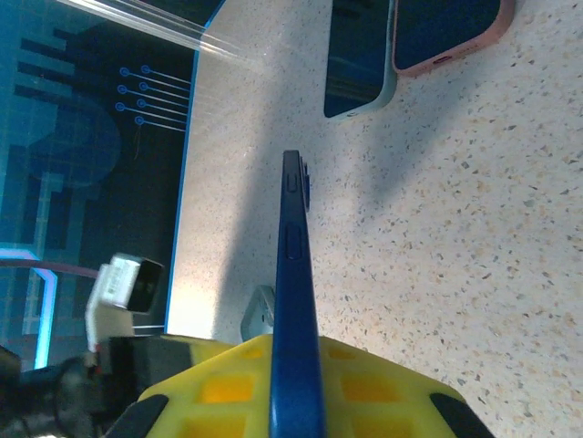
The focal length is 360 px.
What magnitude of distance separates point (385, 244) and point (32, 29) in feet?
2.52

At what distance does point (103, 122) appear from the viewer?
0.71 m

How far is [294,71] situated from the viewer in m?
0.37

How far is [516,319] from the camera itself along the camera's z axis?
0.534 ft

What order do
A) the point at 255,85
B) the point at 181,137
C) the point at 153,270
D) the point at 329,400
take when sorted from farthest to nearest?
the point at 181,137
the point at 255,85
the point at 153,270
the point at 329,400

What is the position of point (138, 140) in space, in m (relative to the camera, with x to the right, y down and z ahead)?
(-0.323, -0.170, 0.740)

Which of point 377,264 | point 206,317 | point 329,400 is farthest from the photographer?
point 206,317

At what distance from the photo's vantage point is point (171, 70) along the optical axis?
77.0 cm

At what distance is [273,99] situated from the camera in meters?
0.41

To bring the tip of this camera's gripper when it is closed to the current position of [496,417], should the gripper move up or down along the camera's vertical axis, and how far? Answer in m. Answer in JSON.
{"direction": "down", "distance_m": 0.056}

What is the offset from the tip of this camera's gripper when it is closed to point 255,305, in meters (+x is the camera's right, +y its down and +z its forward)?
(-0.041, 0.054, 0.289)

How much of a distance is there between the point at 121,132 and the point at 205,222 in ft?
1.04

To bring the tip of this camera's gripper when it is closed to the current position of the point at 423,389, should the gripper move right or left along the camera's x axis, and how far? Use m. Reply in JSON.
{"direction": "right", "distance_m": 0.023}

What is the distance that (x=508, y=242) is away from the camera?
0.556 feet

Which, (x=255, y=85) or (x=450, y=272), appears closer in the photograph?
(x=450, y=272)

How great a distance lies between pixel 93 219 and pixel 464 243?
70.7 cm

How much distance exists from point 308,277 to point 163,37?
0.82 metres

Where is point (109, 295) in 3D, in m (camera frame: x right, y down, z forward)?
(-0.137, 0.054, 0.265)

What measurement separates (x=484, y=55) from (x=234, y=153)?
35.6 centimetres

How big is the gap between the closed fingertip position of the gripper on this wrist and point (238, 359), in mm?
21

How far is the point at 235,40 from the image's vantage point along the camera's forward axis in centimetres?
54.7

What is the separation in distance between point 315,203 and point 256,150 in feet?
0.51

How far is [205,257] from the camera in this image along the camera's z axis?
0.55 metres

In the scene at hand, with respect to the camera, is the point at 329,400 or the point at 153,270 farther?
the point at 153,270

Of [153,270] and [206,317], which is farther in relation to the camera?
[206,317]

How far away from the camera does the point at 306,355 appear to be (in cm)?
6.5

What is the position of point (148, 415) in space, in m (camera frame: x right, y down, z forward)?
(-0.024, 0.032, 0.058)
